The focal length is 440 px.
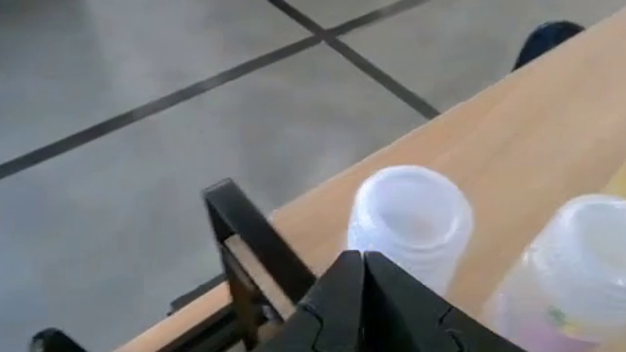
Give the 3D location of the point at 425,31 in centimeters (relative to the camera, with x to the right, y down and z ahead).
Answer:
(54.8, -70.1, 213.0)

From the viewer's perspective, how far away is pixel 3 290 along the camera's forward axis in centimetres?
124.6

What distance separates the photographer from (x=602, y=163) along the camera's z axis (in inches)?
8.23

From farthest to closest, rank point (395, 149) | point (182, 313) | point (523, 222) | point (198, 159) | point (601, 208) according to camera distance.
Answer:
point (198, 159)
point (182, 313)
point (395, 149)
point (523, 222)
point (601, 208)

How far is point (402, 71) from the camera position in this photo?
6.281ft

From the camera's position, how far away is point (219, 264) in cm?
130.4

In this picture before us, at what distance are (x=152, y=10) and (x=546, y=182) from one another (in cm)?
237.1

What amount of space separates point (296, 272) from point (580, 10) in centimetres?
273.6

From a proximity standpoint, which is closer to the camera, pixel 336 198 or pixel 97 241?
pixel 336 198

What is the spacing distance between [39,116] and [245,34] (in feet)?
3.073

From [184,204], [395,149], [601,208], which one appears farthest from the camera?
[184,204]

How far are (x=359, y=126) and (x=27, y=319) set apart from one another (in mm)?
1225

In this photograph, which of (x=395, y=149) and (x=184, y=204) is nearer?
(x=395, y=149)

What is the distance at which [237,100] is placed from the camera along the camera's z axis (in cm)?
178.2

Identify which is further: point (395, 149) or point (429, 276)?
point (395, 149)

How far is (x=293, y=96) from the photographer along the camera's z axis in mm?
1803

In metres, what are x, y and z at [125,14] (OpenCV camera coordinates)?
(-0.917, -0.791, 2.196)

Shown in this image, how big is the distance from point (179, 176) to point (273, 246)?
1450 millimetres

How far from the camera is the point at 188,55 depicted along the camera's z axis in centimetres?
197.9

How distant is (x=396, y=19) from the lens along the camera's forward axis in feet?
7.193

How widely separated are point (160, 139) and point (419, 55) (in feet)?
3.882

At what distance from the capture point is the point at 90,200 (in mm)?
1452

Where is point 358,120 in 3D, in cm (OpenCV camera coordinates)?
(17.7, -21.6, 170.8)
